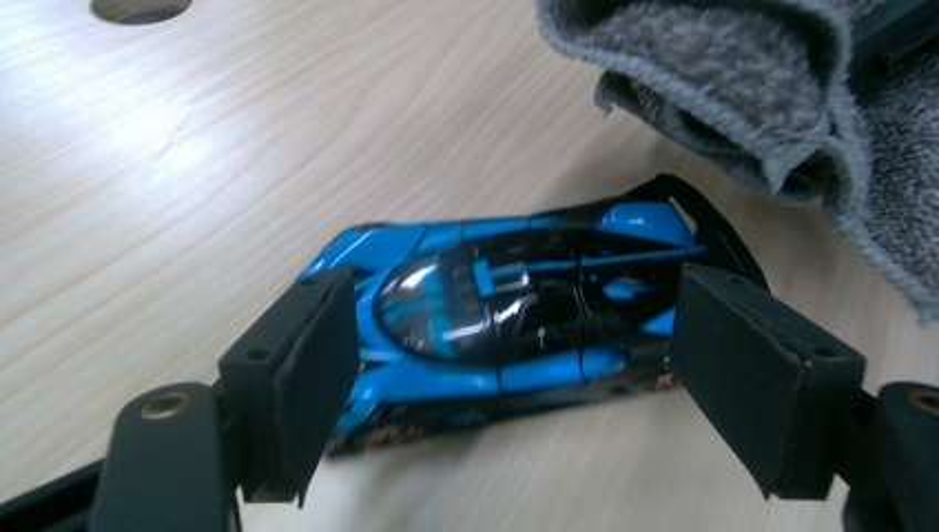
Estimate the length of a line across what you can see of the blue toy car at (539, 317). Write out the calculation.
Real size ~ 6.0 cm
Edge pixels: (523, 219), (554, 407)
Apparent size = sqrt((554 - 523)**2 + (407 - 219)**2) = 191 px
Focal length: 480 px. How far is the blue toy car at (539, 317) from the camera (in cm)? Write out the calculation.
Depth = focal length * real size / apparent size = 480 * 6.0 / 191 = 15.1 cm
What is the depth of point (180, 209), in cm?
18.4
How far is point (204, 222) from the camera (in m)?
0.182
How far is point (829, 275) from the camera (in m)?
0.197
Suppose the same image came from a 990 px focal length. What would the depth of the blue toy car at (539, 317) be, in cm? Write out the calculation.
Depth = focal length * real size / apparent size = 990 * 6.0 / 191 = 31.1 cm
